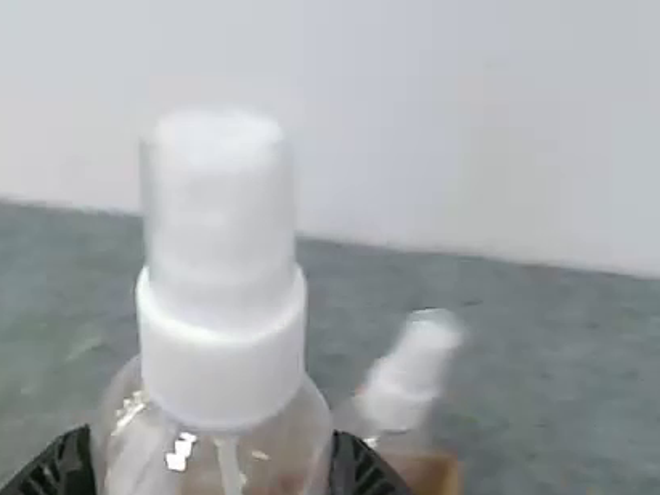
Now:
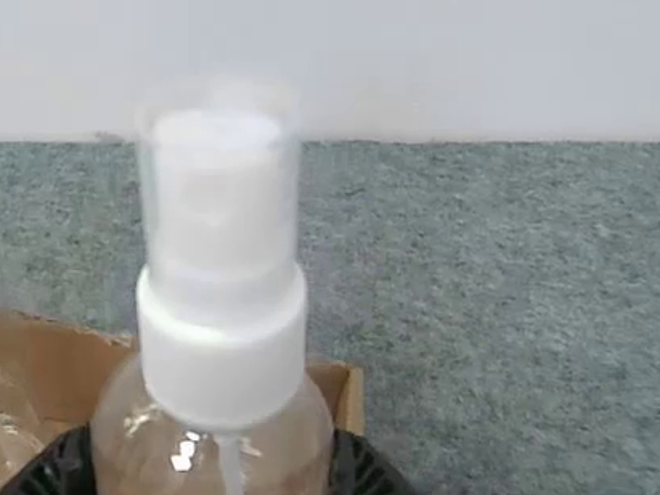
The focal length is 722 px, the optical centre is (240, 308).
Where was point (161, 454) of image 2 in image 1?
moved
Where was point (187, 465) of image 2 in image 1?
moved
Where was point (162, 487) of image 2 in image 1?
moved
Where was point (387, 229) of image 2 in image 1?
[490, 336]
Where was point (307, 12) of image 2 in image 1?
[449, 162]
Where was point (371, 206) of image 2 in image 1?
[479, 314]
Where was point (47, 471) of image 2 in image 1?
on the gripper
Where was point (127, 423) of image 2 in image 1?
moved
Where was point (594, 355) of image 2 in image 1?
[643, 468]
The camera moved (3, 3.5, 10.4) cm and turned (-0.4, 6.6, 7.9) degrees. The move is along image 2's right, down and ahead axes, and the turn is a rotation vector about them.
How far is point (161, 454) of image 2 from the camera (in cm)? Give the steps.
Same point in image 1: it moved, so can't triangulate
Estimated depth ~ 11.3 cm
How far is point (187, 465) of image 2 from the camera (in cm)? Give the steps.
Same point in image 1: it moved, so can't triangulate
Estimated depth ~ 11.3 cm
